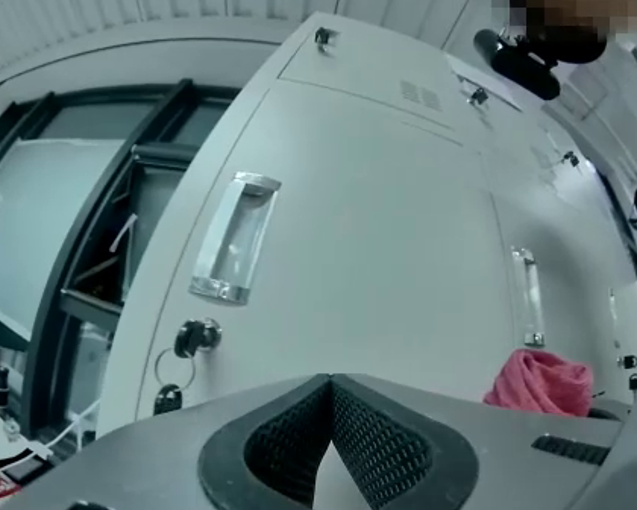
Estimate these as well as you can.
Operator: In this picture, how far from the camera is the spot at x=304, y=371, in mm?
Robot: The camera is 136 mm from the spot at x=304, y=371.
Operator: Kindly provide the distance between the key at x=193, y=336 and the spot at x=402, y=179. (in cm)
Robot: Close to 22 cm.
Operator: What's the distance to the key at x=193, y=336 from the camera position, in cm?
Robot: About 11 cm from the camera.
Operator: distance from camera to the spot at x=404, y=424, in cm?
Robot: 6 cm or so.
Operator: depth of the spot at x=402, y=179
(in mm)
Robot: It's roughly 216 mm from the lens.
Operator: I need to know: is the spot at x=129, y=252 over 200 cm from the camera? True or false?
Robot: false
